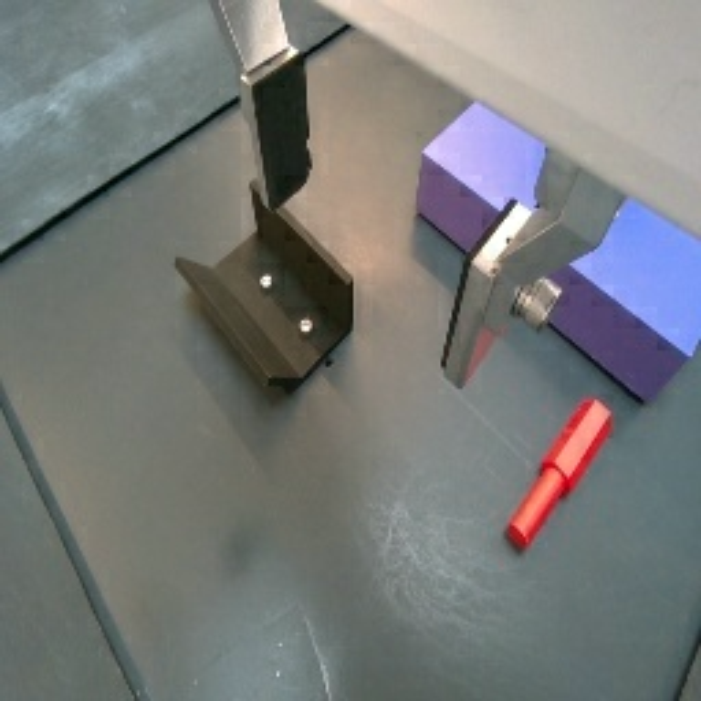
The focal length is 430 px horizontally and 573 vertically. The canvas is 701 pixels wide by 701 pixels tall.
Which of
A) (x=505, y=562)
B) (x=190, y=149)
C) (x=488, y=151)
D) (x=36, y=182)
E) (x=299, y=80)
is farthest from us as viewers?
(x=190, y=149)

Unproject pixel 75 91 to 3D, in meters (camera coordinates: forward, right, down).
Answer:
(0.411, -0.260, -0.188)

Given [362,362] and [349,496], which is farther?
[362,362]

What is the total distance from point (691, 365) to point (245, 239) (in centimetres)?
38.8

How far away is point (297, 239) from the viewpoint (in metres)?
0.342

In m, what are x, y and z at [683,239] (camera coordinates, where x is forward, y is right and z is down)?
(0.327, 0.263, -0.064)

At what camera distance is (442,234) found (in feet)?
1.324

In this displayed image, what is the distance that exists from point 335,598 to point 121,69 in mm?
429

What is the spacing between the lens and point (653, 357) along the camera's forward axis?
0.300 m

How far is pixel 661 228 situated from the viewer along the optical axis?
332 millimetres

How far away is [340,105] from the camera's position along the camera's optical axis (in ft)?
1.612

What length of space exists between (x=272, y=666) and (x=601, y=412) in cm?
25.5

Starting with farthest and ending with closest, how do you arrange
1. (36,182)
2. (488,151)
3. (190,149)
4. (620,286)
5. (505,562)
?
(190,149) → (36,182) → (488,151) → (620,286) → (505,562)

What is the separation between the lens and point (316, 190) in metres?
0.431

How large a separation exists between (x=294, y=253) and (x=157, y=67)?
0.795ft

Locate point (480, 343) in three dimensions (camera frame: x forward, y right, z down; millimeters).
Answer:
(123, 40, -1)

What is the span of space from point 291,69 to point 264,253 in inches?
9.39

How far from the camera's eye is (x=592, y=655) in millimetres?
255

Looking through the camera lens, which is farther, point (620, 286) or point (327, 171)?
point (327, 171)

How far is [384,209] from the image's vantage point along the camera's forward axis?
418 millimetres

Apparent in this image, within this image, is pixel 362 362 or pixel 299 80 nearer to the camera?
pixel 299 80

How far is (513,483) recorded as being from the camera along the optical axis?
301mm

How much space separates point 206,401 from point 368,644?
175 millimetres
